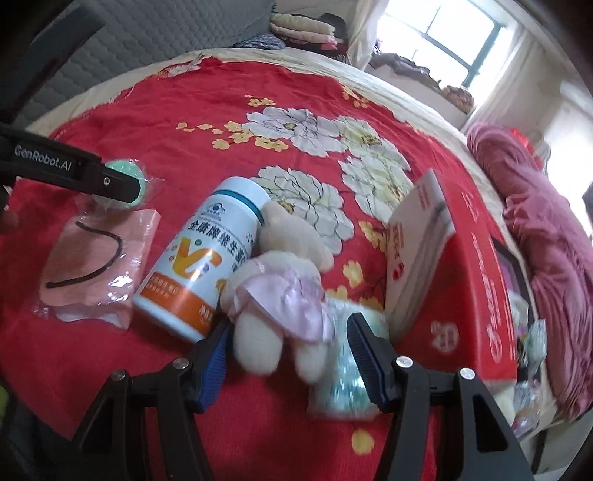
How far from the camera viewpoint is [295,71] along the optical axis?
1.865 ft

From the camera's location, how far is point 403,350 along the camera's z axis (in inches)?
4.94

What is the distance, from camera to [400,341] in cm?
13.2

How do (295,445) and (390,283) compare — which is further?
(390,283)

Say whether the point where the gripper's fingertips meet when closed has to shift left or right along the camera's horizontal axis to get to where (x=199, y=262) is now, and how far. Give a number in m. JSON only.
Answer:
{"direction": "left", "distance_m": 0.049}

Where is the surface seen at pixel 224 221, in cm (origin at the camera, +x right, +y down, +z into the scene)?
(-4.0, -2.2, 12.5)

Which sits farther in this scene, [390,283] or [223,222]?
[390,283]

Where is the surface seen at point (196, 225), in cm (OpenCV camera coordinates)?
(-5.5, -1.9, 12.0)

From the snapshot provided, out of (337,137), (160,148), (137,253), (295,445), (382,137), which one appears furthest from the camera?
(382,137)

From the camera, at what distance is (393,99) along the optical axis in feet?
2.597

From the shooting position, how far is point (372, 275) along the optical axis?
7.24 inches

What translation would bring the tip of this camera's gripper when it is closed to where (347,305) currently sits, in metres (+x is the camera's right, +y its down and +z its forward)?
(0.034, -0.006, 0.015)

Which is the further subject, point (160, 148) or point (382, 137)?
point (382, 137)

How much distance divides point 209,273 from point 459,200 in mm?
191

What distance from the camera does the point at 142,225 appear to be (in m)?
0.139

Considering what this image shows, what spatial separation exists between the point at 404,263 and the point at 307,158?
16.8 centimetres

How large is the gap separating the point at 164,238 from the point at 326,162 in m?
0.203

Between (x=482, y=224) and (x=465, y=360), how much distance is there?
0.126m

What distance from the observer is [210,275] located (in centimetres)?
11.1

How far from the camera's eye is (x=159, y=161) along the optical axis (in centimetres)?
18.6

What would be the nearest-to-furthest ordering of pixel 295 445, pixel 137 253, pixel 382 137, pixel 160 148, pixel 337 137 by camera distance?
pixel 295 445, pixel 137 253, pixel 160 148, pixel 337 137, pixel 382 137

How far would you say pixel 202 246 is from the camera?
11.3 cm

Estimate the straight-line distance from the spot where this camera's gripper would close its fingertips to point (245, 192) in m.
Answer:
0.087

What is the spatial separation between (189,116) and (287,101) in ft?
0.642

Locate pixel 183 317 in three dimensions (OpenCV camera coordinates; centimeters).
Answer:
(-5.3, 2.8, 9.7)

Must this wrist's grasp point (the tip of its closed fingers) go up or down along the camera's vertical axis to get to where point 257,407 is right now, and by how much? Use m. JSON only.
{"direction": "down", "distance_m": 0.045}

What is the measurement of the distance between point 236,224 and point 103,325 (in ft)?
0.358
